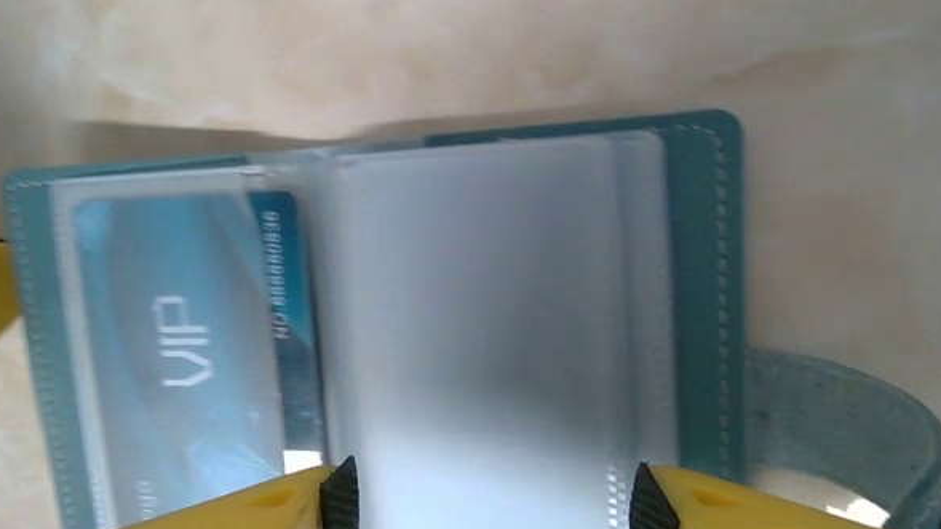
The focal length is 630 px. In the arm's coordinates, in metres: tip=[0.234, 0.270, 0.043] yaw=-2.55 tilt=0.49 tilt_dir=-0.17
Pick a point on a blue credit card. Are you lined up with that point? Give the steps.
Blue credit card: pixel (195, 283)
Where the gripper would land: (544, 429)
Offset right in the picture ≈ -0.076 m
Offset up in the picture ≈ 0.025 m
Picture right, in the arm's axes = (cos(yaw), sin(yaw)) = (cos(-2.55), sin(-2.55)) = (-0.830, -0.558)
Picture up, in the arm's axes = (-sin(yaw), cos(yaw)) = (0.558, -0.830)
Move = offset right * picture right + offset up * picture up = -0.076 * (-0.830, -0.558) + 0.025 * (0.558, -0.830) = (0.077, 0.022) m
New position = tip + move = (0.234, 0.270) + (0.077, 0.022) = (0.311, 0.292) m
Distance to move = sqrt(0.077^2 + 0.022^2) = 0.080 m
Lined up (within 0.02 m)? 0.080 >= 0.02, so no
